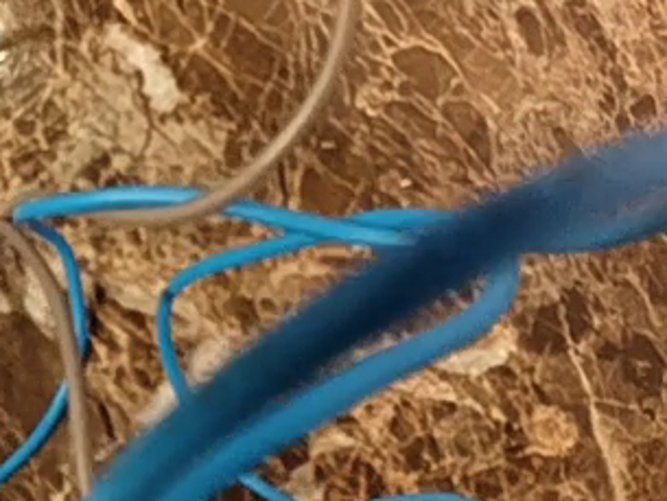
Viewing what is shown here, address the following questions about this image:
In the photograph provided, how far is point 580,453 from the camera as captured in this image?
107 millimetres

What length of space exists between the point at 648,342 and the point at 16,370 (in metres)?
0.095

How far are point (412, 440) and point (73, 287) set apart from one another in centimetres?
5.1

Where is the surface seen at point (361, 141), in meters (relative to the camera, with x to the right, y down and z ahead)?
(0.004, -0.016, 0.107)

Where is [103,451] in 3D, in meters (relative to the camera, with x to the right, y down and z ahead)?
(-0.030, 0.027, 0.095)

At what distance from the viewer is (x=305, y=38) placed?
0.108m

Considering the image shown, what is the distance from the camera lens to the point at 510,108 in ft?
0.368

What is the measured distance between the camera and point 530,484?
4.15 inches

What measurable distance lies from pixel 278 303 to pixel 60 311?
0.030m

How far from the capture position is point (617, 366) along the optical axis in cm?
11.0

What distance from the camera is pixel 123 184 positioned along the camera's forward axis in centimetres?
10.0

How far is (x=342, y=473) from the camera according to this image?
10.0 cm

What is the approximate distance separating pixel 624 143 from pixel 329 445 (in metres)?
0.066

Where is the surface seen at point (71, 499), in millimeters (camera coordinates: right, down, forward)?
(-35, 34, 93)

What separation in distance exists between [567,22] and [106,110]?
0.075 meters

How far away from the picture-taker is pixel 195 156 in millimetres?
102

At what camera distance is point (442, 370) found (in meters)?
0.105
